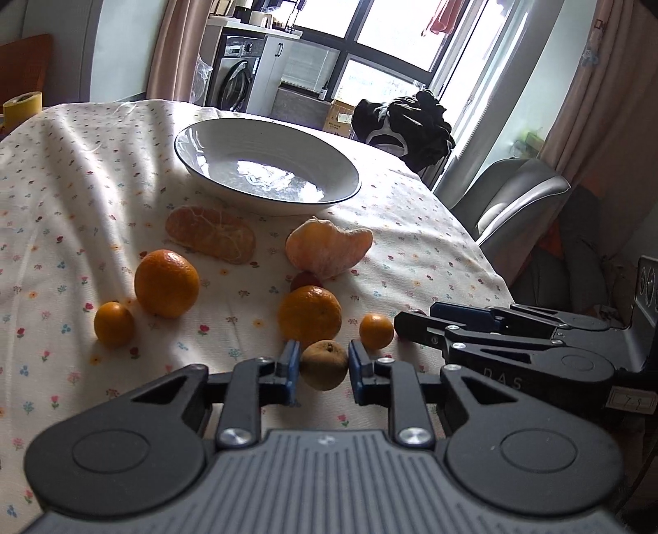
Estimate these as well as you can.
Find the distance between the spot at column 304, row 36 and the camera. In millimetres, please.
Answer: 2168 mm.
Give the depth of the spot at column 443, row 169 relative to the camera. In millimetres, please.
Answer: 1276 mm.
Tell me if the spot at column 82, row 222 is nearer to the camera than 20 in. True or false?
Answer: True.
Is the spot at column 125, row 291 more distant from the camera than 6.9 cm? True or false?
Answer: True.
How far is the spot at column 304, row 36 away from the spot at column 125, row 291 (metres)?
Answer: 2.96 m.
